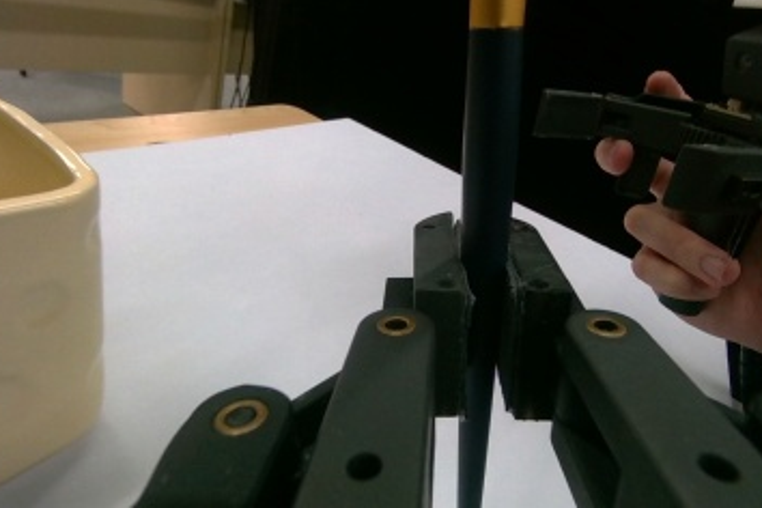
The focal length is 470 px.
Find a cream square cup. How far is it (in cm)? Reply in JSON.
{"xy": [35, 298], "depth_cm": 13.3}
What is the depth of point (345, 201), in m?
0.423
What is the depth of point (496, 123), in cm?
8.0
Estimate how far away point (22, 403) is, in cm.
14.7
